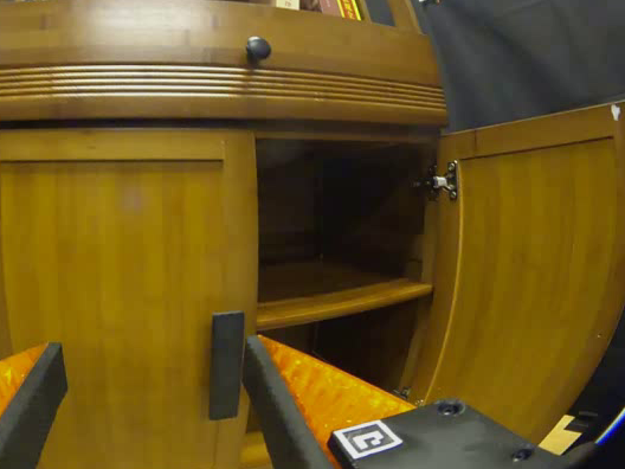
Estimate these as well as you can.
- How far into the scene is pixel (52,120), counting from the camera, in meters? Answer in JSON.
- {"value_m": 0.254}
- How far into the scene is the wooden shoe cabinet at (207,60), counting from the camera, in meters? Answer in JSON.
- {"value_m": 0.309}
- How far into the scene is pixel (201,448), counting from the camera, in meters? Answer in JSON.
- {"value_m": 0.366}
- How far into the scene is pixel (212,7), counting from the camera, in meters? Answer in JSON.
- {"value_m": 0.307}
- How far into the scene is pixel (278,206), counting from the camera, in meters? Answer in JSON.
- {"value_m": 0.708}
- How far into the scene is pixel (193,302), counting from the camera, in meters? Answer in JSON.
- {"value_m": 0.339}
